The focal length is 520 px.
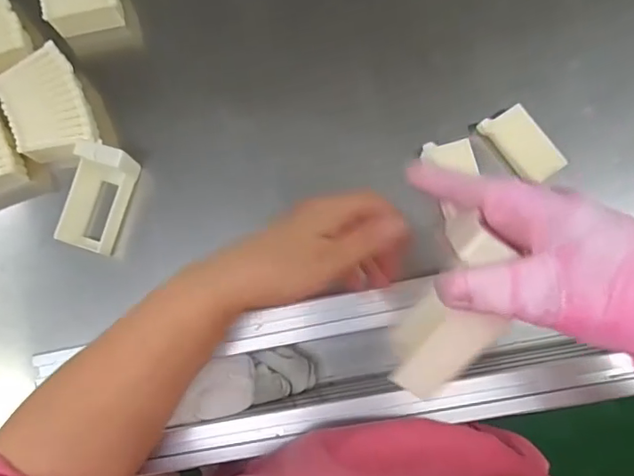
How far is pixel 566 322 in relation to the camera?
0.857 ft

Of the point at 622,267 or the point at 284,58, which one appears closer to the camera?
the point at 622,267

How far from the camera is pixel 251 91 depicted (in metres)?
0.560

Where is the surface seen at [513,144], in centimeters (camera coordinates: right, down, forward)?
(17.7, -8.4, 51.7)

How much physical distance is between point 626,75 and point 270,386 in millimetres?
444

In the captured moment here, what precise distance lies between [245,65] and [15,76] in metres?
0.240

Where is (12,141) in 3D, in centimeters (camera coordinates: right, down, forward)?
(-31.3, -9.9, 50.2)

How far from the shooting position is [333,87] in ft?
1.874

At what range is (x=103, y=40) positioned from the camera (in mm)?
580

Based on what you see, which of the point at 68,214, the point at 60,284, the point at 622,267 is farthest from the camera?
the point at 60,284

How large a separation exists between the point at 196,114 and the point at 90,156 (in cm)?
12.5

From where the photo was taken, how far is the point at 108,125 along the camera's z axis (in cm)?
57.5

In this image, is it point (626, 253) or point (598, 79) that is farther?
point (598, 79)

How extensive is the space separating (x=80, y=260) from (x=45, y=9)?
263 millimetres

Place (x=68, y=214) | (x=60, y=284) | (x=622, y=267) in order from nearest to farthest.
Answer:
1. (x=622, y=267)
2. (x=68, y=214)
3. (x=60, y=284)

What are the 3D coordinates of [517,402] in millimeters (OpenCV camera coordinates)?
(132, 112, 362)

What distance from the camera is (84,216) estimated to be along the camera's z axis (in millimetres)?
512

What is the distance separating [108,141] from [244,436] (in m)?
0.374

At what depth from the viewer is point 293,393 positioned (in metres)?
0.441

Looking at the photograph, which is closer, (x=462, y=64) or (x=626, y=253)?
(x=626, y=253)

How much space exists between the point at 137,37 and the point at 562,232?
1.663 ft

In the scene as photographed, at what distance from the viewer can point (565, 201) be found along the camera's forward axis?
28.4 cm

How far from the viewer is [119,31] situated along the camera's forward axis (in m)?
0.580
